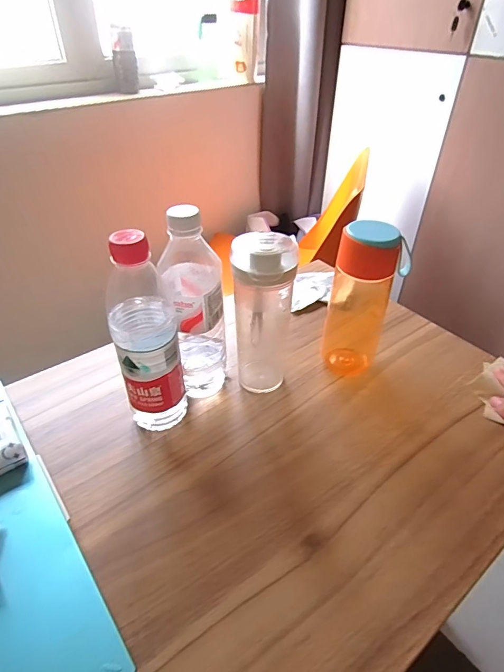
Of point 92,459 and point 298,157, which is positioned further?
point 298,157

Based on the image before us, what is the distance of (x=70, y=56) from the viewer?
115.1 centimetres

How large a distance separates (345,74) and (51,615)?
1594 mm

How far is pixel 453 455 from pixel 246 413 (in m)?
0.232

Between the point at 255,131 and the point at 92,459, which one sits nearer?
the point at 92,459

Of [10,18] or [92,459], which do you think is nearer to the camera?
[92,459]

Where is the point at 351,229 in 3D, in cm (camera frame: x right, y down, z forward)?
(10.6, -11.4, 43.4)

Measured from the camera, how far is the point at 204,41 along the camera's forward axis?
1297mm

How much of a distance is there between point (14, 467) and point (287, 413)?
288 millimetres

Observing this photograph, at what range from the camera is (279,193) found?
5.616ft

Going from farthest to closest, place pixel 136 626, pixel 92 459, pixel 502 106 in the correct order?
1. pixel 502 106
2. pixel 92 459
3. pixel 136 626

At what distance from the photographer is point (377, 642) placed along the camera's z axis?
0.312 meters

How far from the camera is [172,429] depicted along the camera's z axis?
18.34 inches

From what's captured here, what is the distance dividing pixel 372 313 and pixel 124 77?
1.121 metres

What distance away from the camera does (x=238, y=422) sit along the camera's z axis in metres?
0.476

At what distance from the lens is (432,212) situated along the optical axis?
127.1 centimetres

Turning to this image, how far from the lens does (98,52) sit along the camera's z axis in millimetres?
1174

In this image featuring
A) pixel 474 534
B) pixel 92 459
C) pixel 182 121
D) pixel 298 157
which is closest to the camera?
pixel 474 534

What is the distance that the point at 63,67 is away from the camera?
1.153m

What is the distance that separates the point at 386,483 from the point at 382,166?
1275 millimetres

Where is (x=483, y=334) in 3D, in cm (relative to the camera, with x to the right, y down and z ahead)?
(72.1, -0.4, 127.2)

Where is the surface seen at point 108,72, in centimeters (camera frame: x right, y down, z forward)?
(-42.6, -78.0, 120.8)

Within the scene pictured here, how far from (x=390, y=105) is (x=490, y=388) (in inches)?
45.00
